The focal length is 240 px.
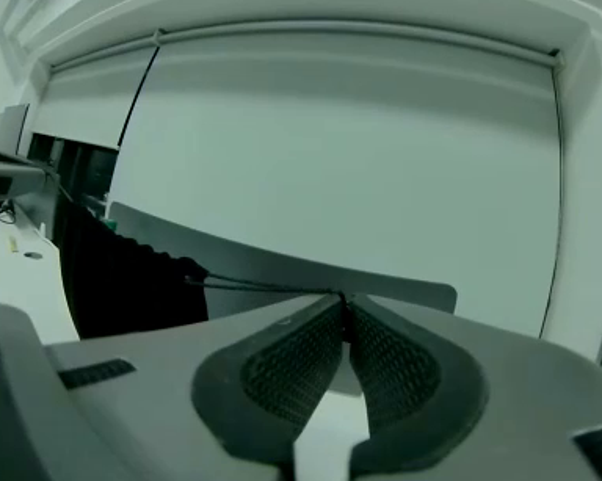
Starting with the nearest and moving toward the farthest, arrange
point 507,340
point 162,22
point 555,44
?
point 507,340, point 555,44, point 162,22

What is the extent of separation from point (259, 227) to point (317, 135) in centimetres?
32.7

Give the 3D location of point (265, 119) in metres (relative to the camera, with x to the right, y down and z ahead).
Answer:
(-0.127, -0.379, 0.704)

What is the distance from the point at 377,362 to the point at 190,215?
0.828 m

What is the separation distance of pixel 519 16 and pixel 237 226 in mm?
1119

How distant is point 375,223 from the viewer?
0.623m

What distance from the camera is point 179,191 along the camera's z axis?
0.817 m

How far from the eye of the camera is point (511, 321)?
530 millimetres

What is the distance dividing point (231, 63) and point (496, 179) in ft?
3.298

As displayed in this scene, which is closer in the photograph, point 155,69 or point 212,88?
point 212,88

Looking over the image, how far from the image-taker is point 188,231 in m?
0.481

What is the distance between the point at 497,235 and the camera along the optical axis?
1.717 ft

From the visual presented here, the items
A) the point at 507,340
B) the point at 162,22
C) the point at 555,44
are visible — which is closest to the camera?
the point at 507,340

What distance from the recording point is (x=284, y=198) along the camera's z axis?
69.7 centimetres

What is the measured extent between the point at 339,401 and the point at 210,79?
1.052 metres

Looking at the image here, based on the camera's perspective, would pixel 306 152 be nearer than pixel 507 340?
No

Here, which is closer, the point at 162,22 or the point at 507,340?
the point at 507,340

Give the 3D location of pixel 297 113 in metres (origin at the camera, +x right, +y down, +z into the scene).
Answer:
(-0.025, -0.389, 0.671)

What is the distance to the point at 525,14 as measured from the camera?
0.286 m

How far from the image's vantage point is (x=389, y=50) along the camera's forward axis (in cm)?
56.5

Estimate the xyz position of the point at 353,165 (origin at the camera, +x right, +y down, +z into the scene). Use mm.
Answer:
(144, -209, 629)

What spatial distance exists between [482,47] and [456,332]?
3.012 ft

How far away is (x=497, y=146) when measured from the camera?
49.5 centimetres
